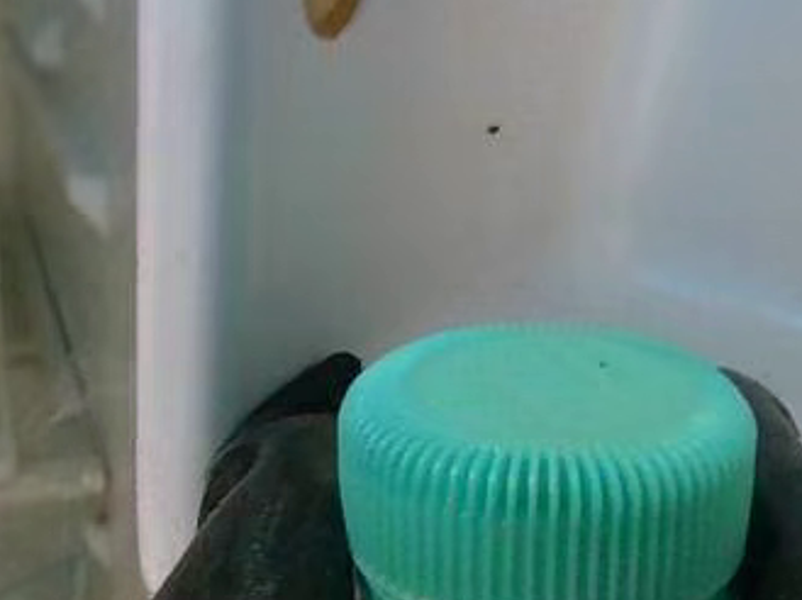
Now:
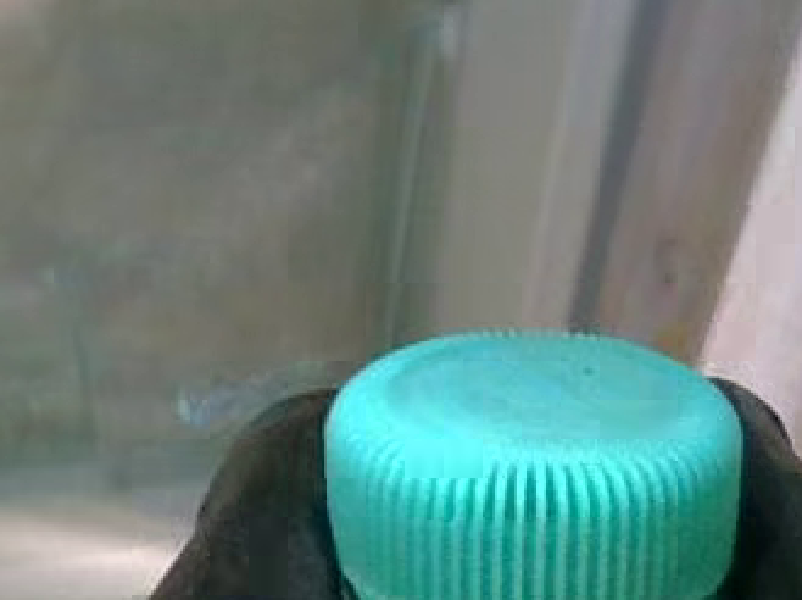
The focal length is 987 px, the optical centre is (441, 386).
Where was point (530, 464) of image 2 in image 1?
moved
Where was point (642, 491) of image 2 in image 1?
moved
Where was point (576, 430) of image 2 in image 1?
moved
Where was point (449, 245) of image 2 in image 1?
out of view
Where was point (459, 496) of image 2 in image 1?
moved
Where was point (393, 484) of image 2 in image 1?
moved
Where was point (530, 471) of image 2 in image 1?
moved
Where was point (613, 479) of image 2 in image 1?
moved
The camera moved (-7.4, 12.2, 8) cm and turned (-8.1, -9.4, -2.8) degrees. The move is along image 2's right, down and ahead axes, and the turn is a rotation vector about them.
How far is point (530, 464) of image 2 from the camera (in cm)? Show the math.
Same point in image 1: it moved, so can't triangulate
Estimated depth ~ 6.3 cm
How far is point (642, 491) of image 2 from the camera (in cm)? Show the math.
Same point in image 1: it moved, so can't triangulate
Estimated depth ~ 6.3 cm
